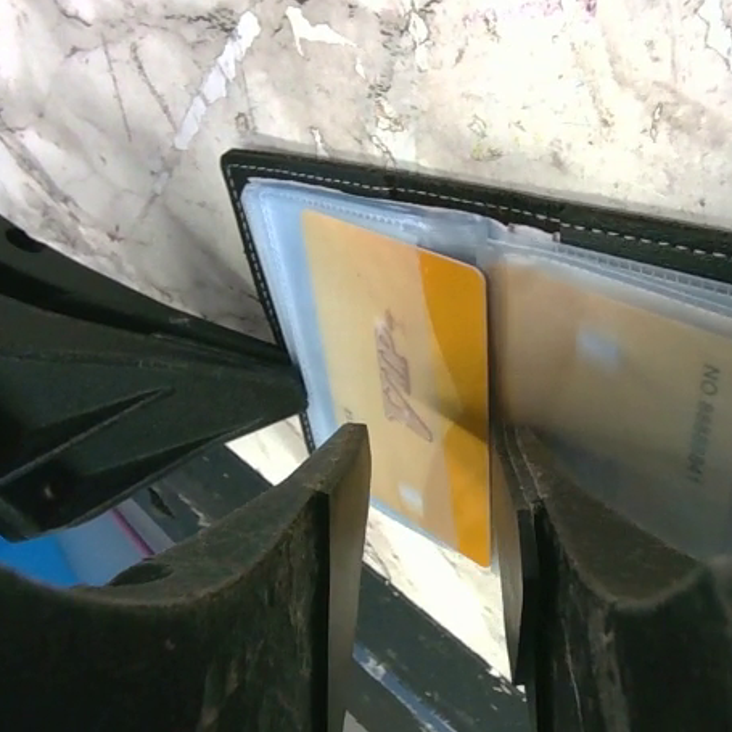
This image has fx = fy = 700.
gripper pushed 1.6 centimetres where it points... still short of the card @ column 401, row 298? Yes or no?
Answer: yes
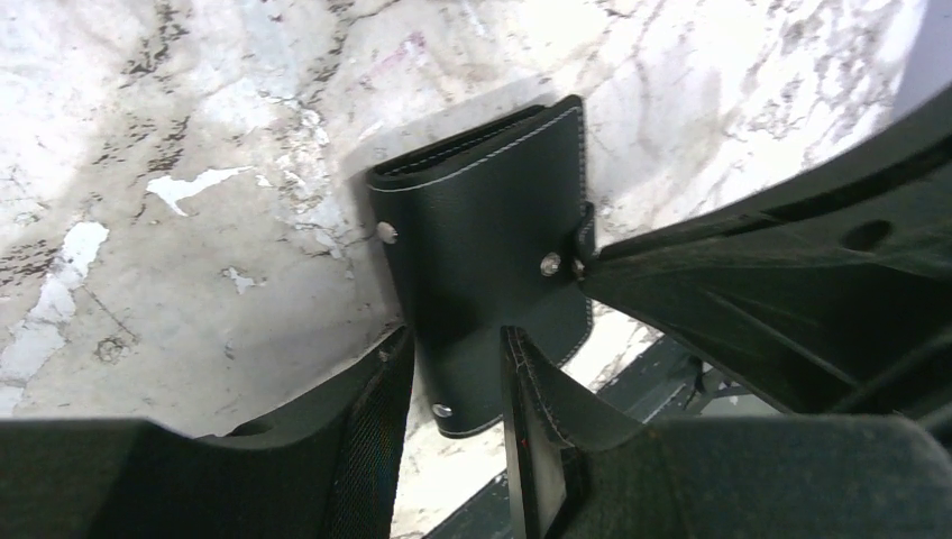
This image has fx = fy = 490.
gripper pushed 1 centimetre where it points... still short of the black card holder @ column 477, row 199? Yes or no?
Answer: yes
